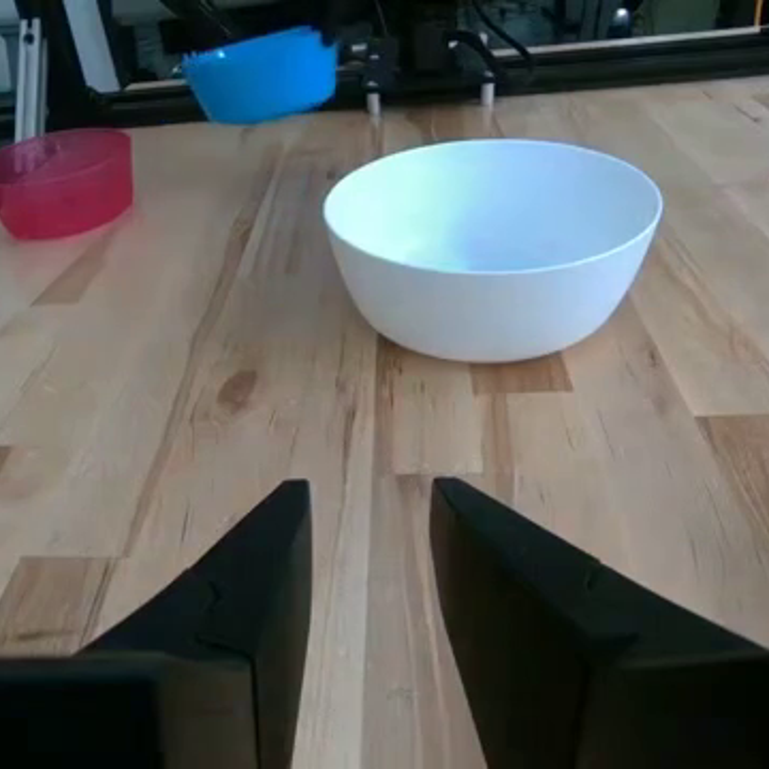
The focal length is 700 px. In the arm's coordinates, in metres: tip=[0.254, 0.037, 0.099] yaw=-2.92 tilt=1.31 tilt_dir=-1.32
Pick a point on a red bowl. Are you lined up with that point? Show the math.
Red bowl: at (56, 180)
Where the gripper would land, going straight down: below the image
Offset right in the image ≈ -0.198 m
Offset up in the image ≈ 0.396 m
Image right, in the arm's axes = (cos(yaw), sin(yaw)) = (cos(-2.92), sin(-2.92)) = (-0.976, -0.220)
Image up, in the arm's axes = (-sin(yaw), cos(yaw)) = (0.220, -0.976)
Move = offset right * image right + offset up * image up = -0.198 * (-0.976, -0.220) + 0.396 * (0.220, -0.976) = (0.280, -0.343) m
New position = tip + move = (0.254, 0.037) + (0.280, -0.343) = (0.534, -0.306) m
Length of the move = sqrt(0.280^2 + (-0.343)^2) = 0.443 m
Lined up (within 0.02 m)? 0.443 >= 0.02, so no
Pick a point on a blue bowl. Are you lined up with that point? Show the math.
Blue bowl: at (261, 77)
Where the gripper would land, going straight down: below the image
Offset right in the image ≈ -0.047 m
Offset up in the image ≈ 0.419 m
Image right, in the arm's axes = (cos(yaw), sin(yaw)) = (cos(-2.92), sin(-2.92)) = (-0.976, -0.220)
Image up, in the arm's axes = (-sin(yaw), cos(yaw)) = (0.220, -0.976)
Move = offset right * image right + offset up * image up = -0.047 * (-0.976, -0.220) + 0.419 * (0.220, -0.976) = (0.138, -0.399) m
New position = tip + move = (0.254, 0.037) + (0.138, -0.399) = (0.392, -0.362) m
Length of the move = sqrt(0.138^2 + (-0.399)^2) = 0.422 m
Lined up (within 0.02 m)? 0.422 >= 0.02, so no
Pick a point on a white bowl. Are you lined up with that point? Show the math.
White bowl: at (494, 231)
Where the gripper would land, going straight down: below the image
Offset right in the image ≈ 0.084 m
Offset up in the image ≈ 0.300 m
Image right, in the arm's axes = (cos(yaw), sin(yaw)) = (cos(-2.92), sin(-2.92)) = (-0.976, -0.220)
Image up, in the arm's axes = (-sin(yaw), cos(yaw)) = (0.220, -0.976)
Move = offset right * image right + offset up * image up = 0.084 * (-0.976, -0.220) + 0.300 * (0.220, -0.976) = (-0.016, -0.311) m
New position = tip + move = (0.254, 0.037) + (-0.016, -0.311) = (0.238, -0.274) m
Length of the move = sqrt((-0.016)^2 + (-0.311)^2) = 0.311 m
Lined up (within 0.02 m)? 0.311 >= 0.02, so no
